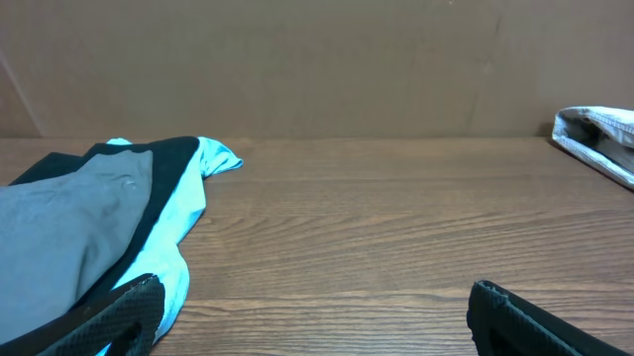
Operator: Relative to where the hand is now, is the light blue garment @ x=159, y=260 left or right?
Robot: Going by the photo, left.
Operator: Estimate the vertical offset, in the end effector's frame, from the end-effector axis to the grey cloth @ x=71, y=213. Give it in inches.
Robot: Move 3.7 inches down.
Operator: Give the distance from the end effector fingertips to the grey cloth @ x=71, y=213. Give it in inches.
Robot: Estimated at 12.7 inches.
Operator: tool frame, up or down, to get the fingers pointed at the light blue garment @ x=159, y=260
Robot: Shift down.
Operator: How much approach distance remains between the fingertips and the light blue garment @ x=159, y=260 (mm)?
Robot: Close to 178 millimeters.
